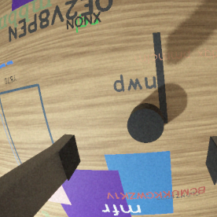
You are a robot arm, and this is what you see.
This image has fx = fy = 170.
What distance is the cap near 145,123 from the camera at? 0.146 m
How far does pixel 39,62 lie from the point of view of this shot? 0.181 m
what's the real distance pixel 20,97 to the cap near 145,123 0.164 m
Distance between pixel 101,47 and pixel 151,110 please 0.078 m
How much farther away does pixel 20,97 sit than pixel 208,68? 0.069 m
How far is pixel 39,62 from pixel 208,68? 0.181 m
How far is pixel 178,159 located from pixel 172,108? 0.062 m
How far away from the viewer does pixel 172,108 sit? 0.155 m
